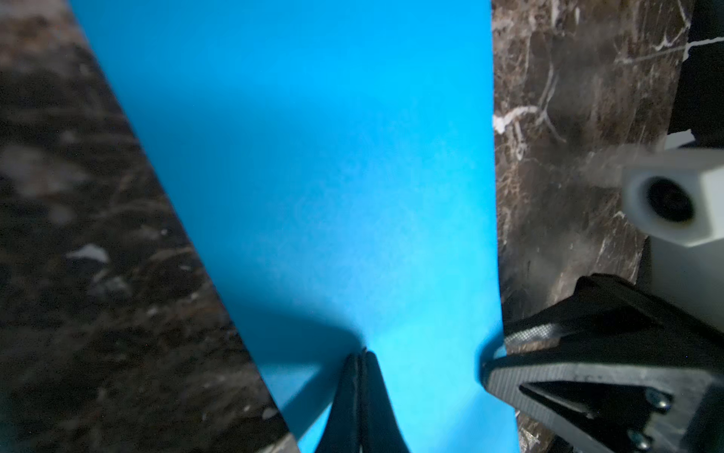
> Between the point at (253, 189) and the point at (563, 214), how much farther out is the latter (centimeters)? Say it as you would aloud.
Twelve centimetres
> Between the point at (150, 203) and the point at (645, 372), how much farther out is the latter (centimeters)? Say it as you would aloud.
Three centimetres
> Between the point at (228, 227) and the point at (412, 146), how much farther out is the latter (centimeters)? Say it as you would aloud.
Two centimetres
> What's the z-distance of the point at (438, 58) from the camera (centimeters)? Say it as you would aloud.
Nine centimetres
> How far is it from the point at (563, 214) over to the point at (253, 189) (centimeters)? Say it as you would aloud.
Twenty-two centimetres
